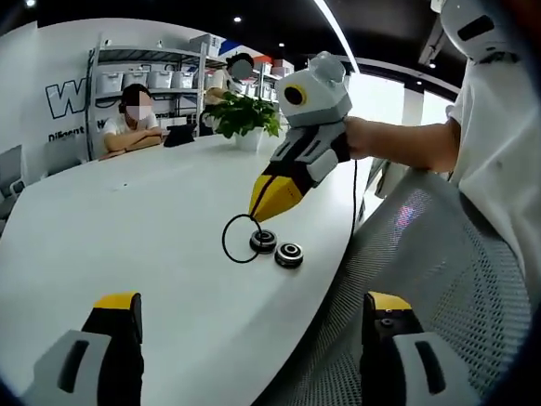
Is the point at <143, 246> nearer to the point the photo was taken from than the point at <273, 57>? yes
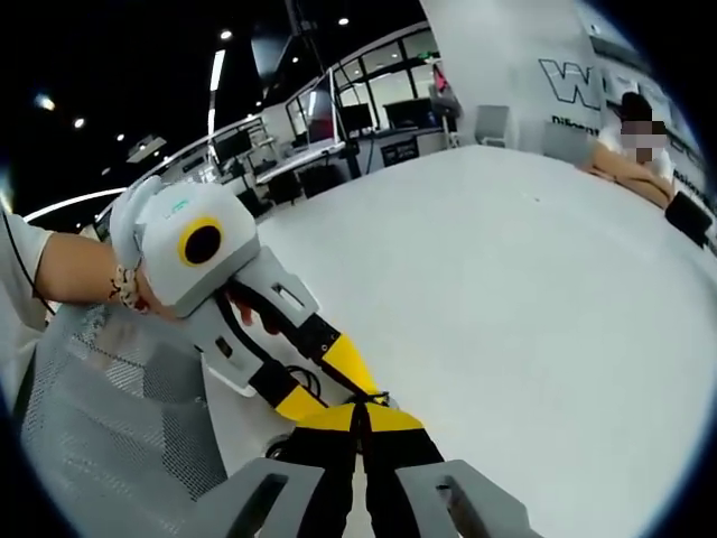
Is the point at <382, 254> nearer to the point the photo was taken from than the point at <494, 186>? yes
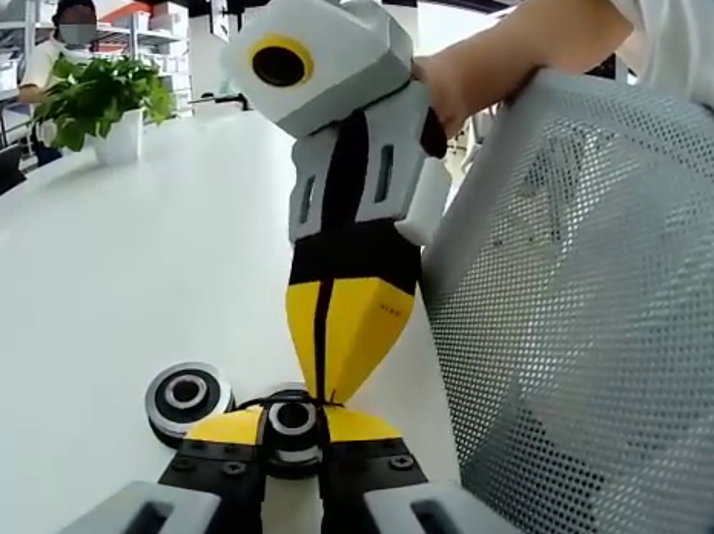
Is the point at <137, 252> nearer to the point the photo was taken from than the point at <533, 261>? no
